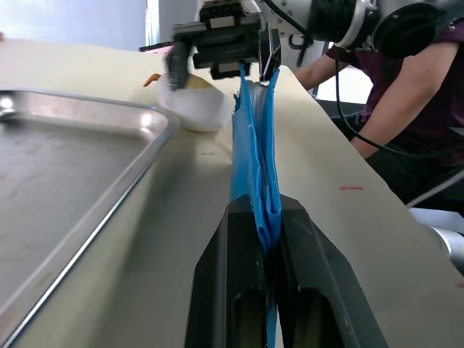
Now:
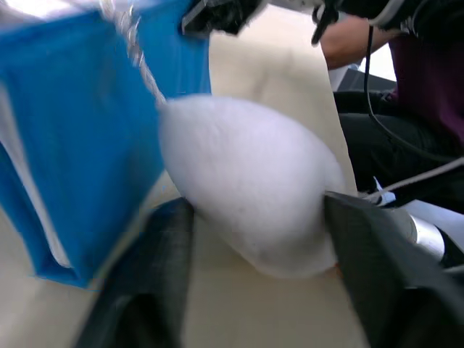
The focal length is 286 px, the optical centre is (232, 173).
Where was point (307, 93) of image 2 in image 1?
[323, 138]
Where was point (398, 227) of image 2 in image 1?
on the gripper
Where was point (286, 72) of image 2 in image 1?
[294, 122]
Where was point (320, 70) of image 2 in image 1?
[320, 114]
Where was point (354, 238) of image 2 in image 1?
on the gripper
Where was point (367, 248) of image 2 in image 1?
on the gripper
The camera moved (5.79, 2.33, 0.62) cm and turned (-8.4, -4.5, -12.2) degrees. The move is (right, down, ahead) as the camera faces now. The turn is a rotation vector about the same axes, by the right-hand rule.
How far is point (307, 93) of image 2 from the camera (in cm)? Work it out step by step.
Same point in image 1: (323, 138)
Lens distortion: small
Corrected for the turn = (323, 138) rotated by (8.4, 4.5, 12.2) degrees = (361, 117)
Disparity in x = 361 - 307 = 54 px
Pixels from centre = 361 - 232 = 129 px
Depth = (focal length * move right - pixels from centre * move ahead) / disparity = (286 * 5.79 - 129 * 0.62) / 54 = (1655.94 - 79.98) / 54 = 1575.96 / 54 = 29.2 cm
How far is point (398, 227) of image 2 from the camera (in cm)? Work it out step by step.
Same point in image 1: it moves with the camera, so can't triangulate
Depth: about 6.8 cm
